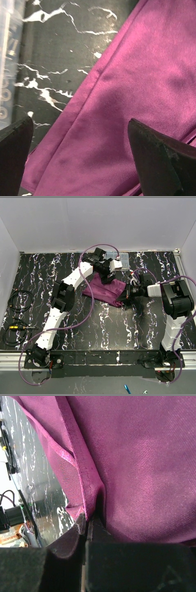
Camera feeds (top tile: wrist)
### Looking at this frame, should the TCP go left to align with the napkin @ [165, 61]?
Nope.

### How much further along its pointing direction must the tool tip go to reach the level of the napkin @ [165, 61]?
45 mm.

